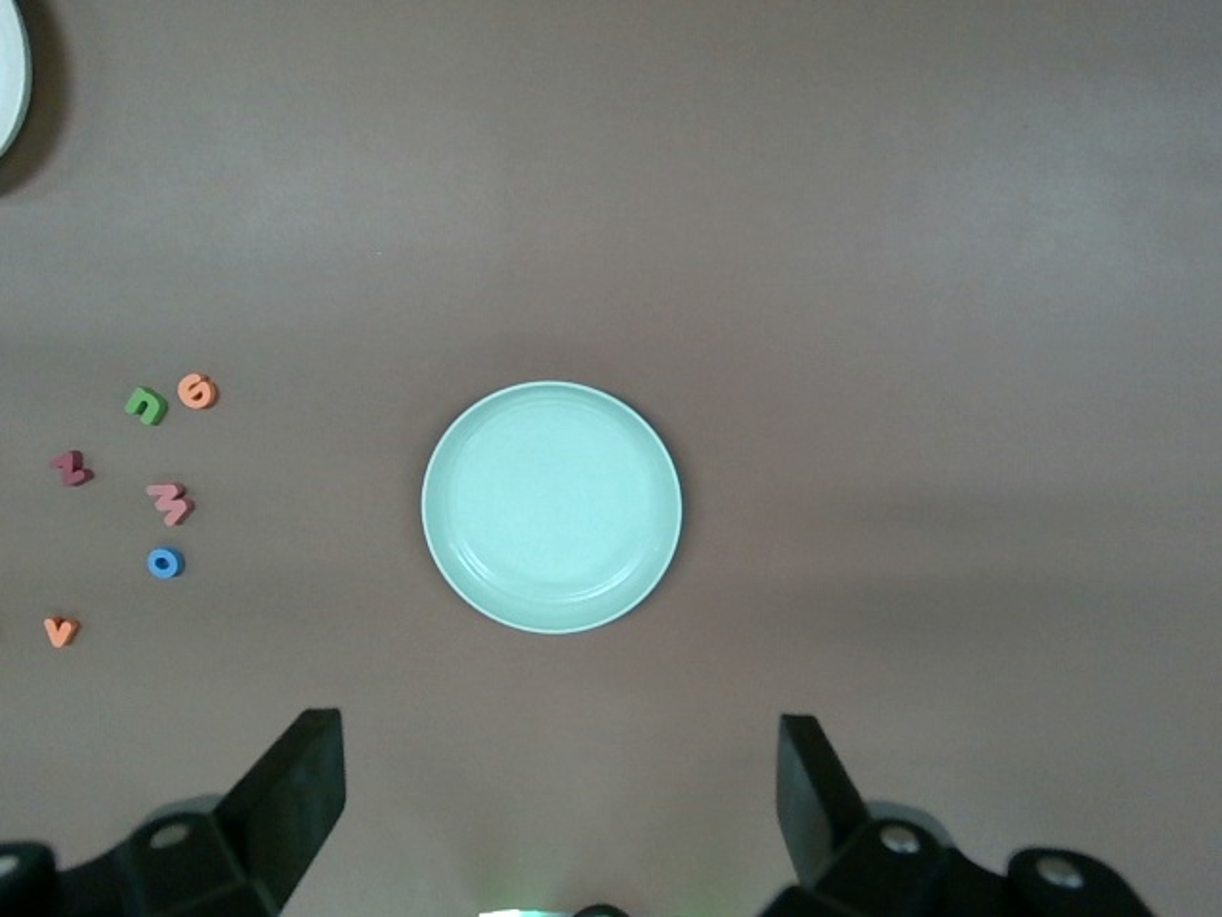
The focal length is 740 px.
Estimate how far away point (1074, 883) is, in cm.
9.2
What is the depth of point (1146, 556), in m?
0.59
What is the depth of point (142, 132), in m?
0.54
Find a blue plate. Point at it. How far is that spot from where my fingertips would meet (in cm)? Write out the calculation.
Where the fingertips would meet: at (567, 730), depth ≈ 16.4 cm
Blue plate: at (548, 505), depth ≈ 58.3 cm
Ahead = object depth - fingertip depth = 58.3 - 16.4 = 41.9 cm
Right of the fingertips ≈ -4.2 cm
Down from the fingertips ≈ -2.5 cm
Total distance = sqrt(ahead^2 + right^2 + down^2) = sqrt(41.9^2 + (-4.2)^2 + (-2.5)^2) = 42.2 cm
